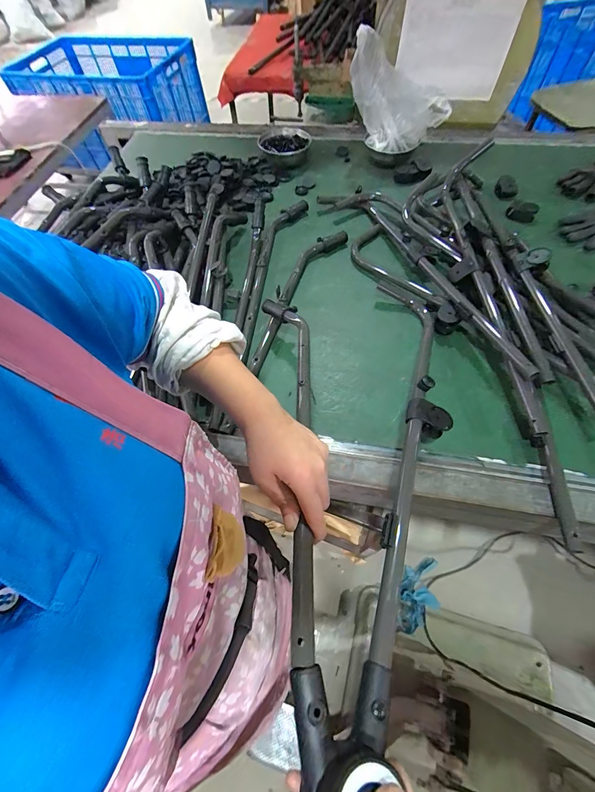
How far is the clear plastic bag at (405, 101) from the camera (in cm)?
77.4
